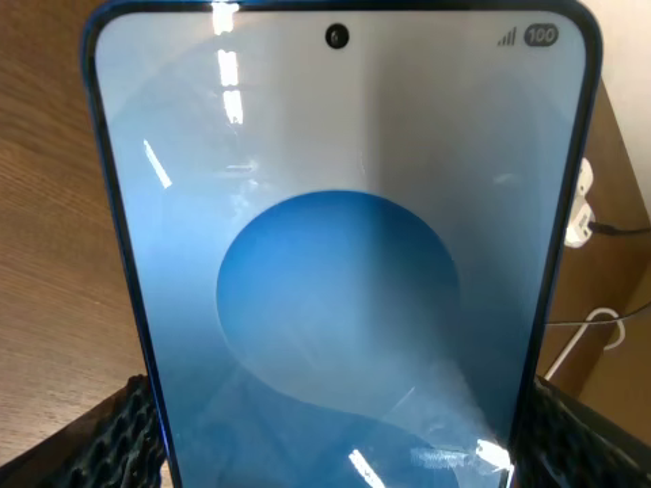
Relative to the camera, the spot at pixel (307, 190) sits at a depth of 74 mm.
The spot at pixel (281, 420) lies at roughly 92 mm from the camera.
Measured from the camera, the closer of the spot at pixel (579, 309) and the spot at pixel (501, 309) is the spot at pixel (501, 309).
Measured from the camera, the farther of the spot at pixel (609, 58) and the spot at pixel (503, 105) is the spot at pixel (609, 58).
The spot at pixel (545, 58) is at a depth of 63 mm.
